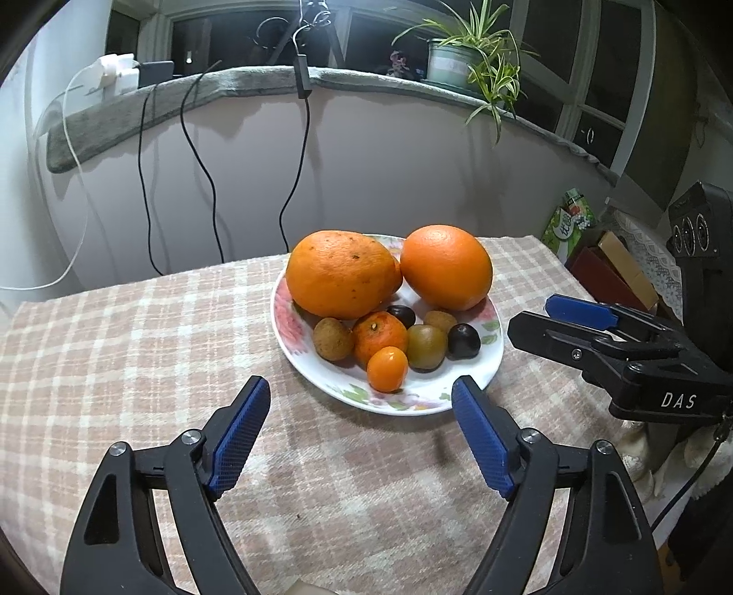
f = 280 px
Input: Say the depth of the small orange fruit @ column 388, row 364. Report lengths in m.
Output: approx. 0.153 m
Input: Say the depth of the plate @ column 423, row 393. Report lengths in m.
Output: approx. 0.164 m
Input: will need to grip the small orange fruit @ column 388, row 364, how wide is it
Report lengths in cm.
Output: approx. 2.3 cm
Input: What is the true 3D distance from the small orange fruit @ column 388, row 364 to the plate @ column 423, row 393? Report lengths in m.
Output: approx. 0.034 m
